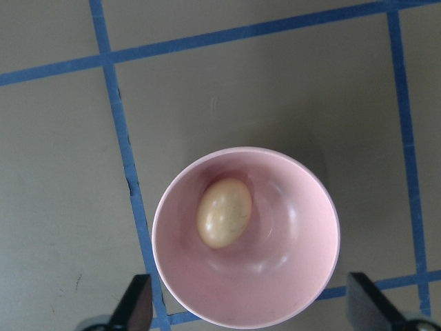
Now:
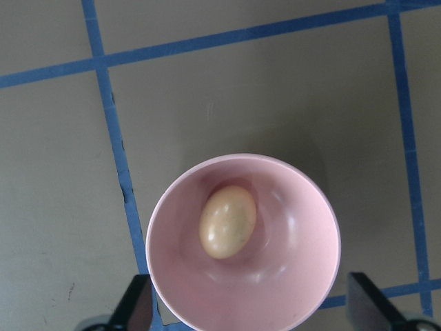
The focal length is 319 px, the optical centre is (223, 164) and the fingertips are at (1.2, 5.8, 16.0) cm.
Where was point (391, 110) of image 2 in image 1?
[390, 105]
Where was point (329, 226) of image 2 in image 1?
[329, 218]
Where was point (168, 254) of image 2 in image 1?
[173, 246]
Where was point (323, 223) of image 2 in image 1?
[323, 215]
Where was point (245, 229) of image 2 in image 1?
[240, 219]
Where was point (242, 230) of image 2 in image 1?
[237, 220]
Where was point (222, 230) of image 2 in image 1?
[218, 221]
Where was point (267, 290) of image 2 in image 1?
[269, 280]
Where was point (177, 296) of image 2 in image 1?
[182, 285]
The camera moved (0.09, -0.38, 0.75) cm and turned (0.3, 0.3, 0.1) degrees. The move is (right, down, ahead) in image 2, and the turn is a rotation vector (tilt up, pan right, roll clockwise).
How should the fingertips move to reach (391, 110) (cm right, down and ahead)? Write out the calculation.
Same point in image 1: (390, 105)
Lens distortion: small
Without the rotation = (390, 105) rotated by (-0.3, -0.3, -0.1) degrees = (388, 107)
Parallax in x = 388 − 391 = -3 px, too small to triangulate
Depth by eye ≈ 26.0 cm
Right of the camera = (x − centre x) × depth ÷ focal length = (391 − 223) × 26.0 ÷ 319 = 13.7 cm
Down from the camera = (y − centre y) × depth ÷ focal length = (110 − 164) × 26.0 ÷ 319 = -4.4 cm
From the fingertips = (right, down, depth) − fingertips = (13.7, -4.4, 26.0) − (1.2, 5.8, 16.0) = (12.5, -10.2, 10.0) cm
If I closed now, would that point be between the fingertips? no
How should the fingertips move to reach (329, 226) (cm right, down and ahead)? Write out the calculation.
Same point in image 1: (329, 218)
Lens distortion: small
Without the rotation = (329, 218) rotated by (-0.3, -0.3, -0.1) degrees = (327, 219)
Parallax in y = 219 − 226 = -7 px, too small to triangulate
Depth by eye ≈ 22.3 cm
Right of the camera = (x − centre x) × depth ÷ focal length = (329 − 223) × 22.3 ÷ 319 = 7.4 cm
Down from the camera = (y − centre y) × depth ÷ focal length = (226 − 164) × 22.3 ÷ 319 = 4.3 cm
From the fingertips = (right, down, depth) − fingertips = (7.4, 4.3, 22.3) − (1.2, 5.8, 16.0) = (6.2, -1.5, 6.3) cm
If I closed now, would that point be between the fingertips? no
